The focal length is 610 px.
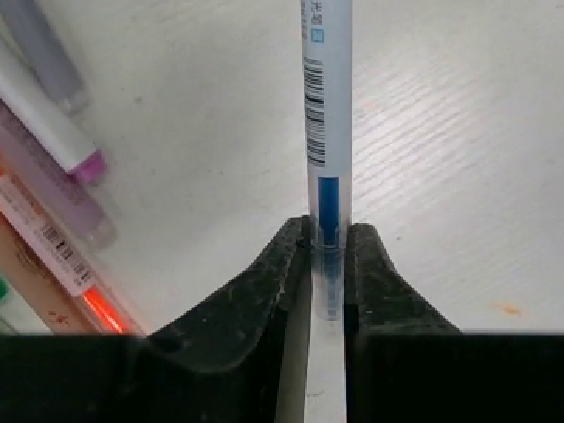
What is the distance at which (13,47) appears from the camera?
0.209 m

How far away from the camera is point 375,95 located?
22.4 cm

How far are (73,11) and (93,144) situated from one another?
0.045 metres

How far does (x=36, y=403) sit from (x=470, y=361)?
0.024 metres

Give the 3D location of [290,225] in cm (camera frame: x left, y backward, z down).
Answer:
(-0.2, -14.3, 0.3)

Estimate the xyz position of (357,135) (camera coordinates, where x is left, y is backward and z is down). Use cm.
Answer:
(-2.9, -22.8, -2.9)

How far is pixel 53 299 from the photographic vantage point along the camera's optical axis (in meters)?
0.227

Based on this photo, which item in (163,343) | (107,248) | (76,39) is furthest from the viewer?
(107,248)

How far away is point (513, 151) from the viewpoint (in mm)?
235

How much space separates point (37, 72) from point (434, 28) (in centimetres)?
13.9

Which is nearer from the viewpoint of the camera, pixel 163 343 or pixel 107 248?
pixel 163 343

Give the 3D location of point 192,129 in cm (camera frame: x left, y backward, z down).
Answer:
(3.1, -22.2, -3.0)

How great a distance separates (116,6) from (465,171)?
0.142 meters

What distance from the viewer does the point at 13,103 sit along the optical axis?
0.205m

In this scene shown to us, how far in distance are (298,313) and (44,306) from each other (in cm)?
16.0

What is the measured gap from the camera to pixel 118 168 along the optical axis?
22.4cm

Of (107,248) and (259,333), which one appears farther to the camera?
(107,248)

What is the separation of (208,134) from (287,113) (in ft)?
0.097

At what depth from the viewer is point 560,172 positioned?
239 millimetres

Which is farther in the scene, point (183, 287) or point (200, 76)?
point (183, 287)

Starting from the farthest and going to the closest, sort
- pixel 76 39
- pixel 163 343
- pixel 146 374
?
pixel 76 39 → pixel 163 343 → pixel 146 374

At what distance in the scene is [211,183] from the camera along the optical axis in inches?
9.00

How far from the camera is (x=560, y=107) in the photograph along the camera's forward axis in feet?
0.759
